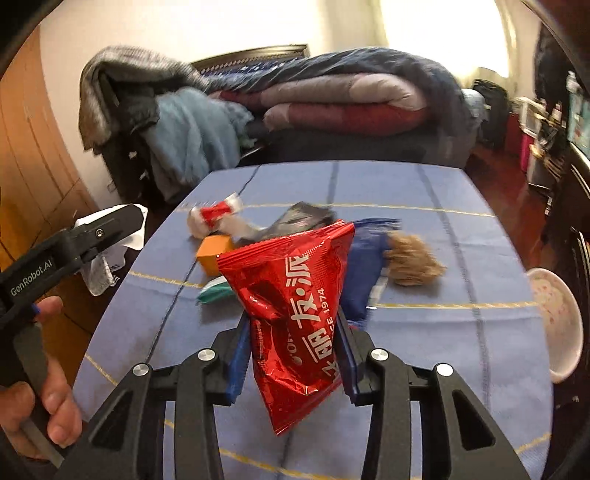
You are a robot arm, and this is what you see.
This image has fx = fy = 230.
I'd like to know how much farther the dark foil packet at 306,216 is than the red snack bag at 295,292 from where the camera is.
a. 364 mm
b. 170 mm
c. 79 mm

b

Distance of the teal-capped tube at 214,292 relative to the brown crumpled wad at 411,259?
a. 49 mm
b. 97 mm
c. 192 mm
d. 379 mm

c

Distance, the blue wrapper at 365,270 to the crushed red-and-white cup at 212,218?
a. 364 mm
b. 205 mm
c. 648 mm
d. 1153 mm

b

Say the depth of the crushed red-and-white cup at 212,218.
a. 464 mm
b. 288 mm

b

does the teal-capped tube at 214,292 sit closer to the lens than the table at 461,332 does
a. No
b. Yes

a

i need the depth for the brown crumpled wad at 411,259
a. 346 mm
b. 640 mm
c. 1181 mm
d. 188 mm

d

